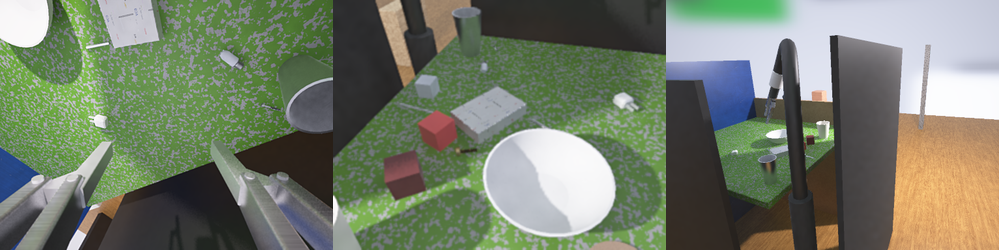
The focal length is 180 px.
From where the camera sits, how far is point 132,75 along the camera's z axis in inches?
14.50

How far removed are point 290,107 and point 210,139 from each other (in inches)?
7.41

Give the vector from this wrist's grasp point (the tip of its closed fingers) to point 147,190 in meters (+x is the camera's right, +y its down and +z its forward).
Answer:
(-0.085, 0.294, 0.752)

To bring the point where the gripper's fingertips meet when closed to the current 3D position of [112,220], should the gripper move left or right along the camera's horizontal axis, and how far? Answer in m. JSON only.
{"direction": "left", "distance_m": 0.261}

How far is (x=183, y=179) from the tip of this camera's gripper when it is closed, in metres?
0.65

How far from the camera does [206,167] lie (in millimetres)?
694

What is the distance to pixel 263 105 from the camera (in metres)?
0.33

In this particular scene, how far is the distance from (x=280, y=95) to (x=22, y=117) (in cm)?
67.3

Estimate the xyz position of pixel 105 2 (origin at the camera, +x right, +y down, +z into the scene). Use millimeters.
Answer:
(-92, -183, 275)

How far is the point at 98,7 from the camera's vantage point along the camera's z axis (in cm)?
30.8

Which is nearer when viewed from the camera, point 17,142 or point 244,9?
point 244,9

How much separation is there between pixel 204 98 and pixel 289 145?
33.1 centimetres

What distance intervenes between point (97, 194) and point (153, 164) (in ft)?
1.16

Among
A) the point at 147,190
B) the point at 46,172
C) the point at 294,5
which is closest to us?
the point at 294,5

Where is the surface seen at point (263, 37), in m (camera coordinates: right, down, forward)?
(0.145, -0.130, 0.273)

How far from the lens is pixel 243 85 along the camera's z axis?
1.064 feet

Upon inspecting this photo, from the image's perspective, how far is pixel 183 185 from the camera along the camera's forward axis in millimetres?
721

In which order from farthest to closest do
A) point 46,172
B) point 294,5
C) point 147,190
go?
point 147,190 → point 46,172 → point 294,5

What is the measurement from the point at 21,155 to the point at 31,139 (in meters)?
0.15

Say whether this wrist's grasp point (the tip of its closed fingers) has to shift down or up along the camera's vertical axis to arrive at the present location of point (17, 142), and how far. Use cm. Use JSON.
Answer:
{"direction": "down", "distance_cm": 4.8}

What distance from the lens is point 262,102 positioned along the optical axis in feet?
1.09

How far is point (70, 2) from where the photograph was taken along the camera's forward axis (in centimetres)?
31.4

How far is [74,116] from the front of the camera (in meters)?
0.49

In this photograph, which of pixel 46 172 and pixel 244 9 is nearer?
pixel 244 9

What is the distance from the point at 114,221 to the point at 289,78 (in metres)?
0.93

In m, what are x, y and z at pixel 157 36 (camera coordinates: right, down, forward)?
(-0.014, -0.137, 0.286)

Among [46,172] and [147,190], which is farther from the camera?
[147,190]
